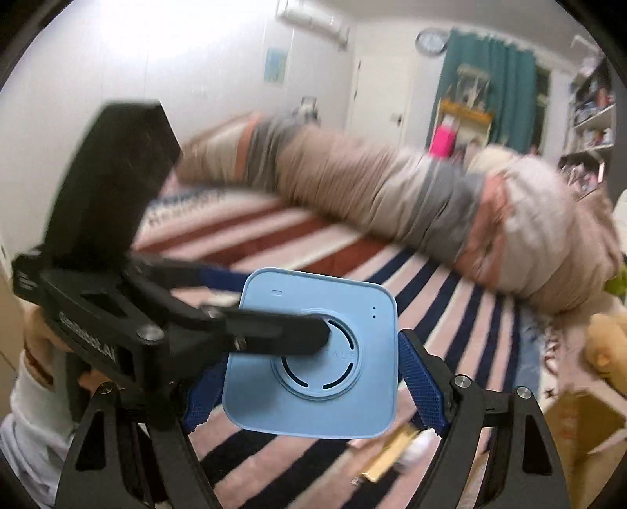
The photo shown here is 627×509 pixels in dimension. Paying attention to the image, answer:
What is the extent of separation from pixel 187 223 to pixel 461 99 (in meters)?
2.85

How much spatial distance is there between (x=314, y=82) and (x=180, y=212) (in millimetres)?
2752

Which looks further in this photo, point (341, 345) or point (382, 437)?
point (382, 437)

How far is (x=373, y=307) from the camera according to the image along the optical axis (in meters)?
0.12

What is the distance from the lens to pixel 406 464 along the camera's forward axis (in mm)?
181

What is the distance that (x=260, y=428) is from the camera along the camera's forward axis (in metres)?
0.08

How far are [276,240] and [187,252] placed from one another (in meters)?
0.20

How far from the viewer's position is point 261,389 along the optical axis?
0.297ft

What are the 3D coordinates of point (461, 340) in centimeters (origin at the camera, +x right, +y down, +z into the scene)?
(26.7, 13.1, 36.0)

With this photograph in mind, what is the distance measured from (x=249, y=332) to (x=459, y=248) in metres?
0.56

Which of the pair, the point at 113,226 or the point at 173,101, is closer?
the point at 113,226

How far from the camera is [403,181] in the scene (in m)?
0.53

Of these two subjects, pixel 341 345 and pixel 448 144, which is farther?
pixel 448 144

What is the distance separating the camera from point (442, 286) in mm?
495

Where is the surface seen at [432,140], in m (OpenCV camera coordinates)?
(1.338, -1.424, 2.197)

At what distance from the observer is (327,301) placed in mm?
116

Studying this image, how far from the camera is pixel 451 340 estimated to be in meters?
0.36
